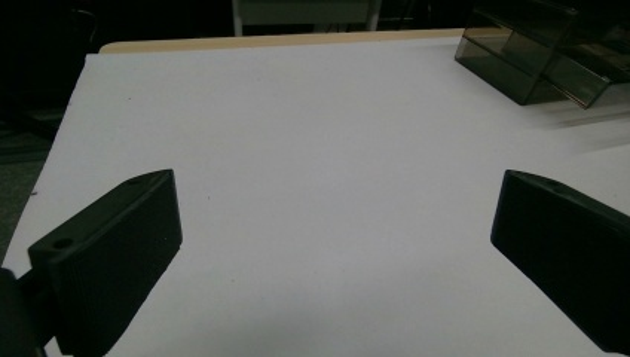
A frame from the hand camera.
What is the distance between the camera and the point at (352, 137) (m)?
Approximately 0.312 meters.
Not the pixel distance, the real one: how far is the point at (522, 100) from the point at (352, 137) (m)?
Approximately 0.231 meters.
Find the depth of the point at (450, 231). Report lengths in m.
Approximately 0.236 meters.
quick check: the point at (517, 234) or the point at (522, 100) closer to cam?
The point at (517, 234).
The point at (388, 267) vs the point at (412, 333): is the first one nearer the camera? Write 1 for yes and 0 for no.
0
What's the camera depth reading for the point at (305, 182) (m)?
Approximately 0.262 meters.
